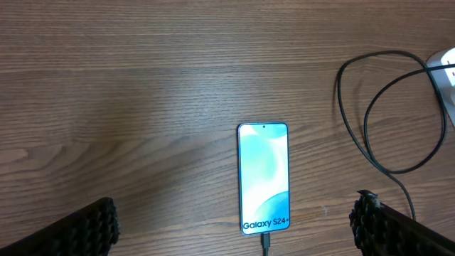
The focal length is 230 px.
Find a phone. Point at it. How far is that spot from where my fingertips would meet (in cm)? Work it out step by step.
Where the fingertips would meet: at (225, 210), depth ≈ 9.5 cm
Phone: at (263, 136), depth ≈ 32.8 cm
Forward = object depth - fingertip depth = 32.8 - 9.5 = 23.3 cm
Right of the fingertips ≈ 5.1 cm
Down from the fingertips ≈ -2.3 cm
Straight-line distance = √(forward² + right² + down²) = √(23.3² + 5.1² + (-2.3)²) = 24.0 cm
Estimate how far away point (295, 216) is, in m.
0.353
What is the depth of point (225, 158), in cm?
32.5
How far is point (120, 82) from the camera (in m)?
0.290
